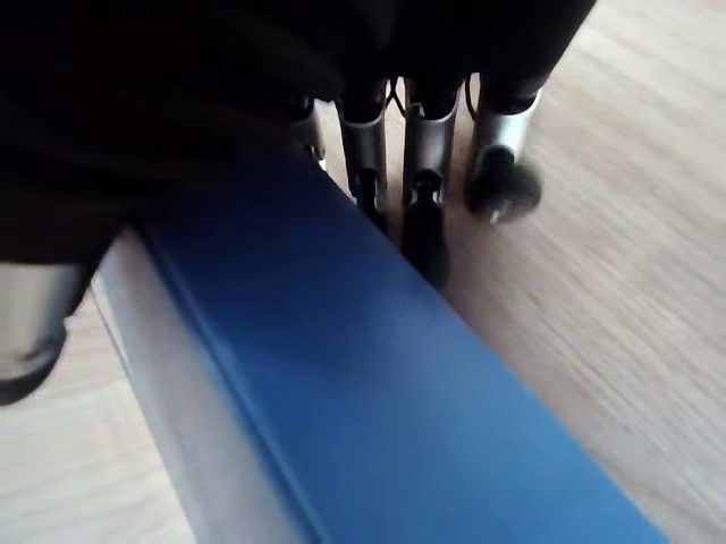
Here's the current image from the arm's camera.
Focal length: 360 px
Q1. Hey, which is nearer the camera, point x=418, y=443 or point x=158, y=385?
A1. point x=418, y=443

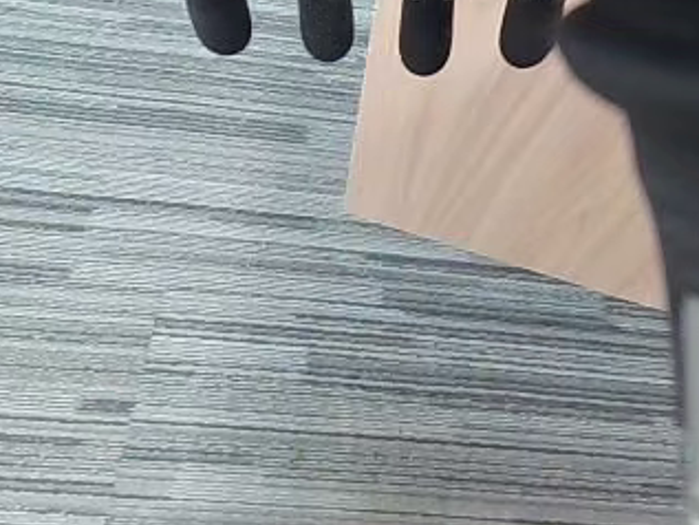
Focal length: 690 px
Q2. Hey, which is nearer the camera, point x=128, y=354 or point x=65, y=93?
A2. point x=128, y=354

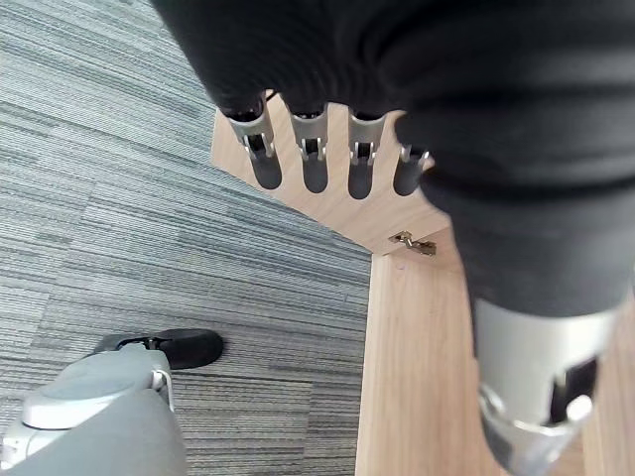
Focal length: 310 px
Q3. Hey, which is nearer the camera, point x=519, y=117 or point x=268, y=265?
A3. point x=519, y=117

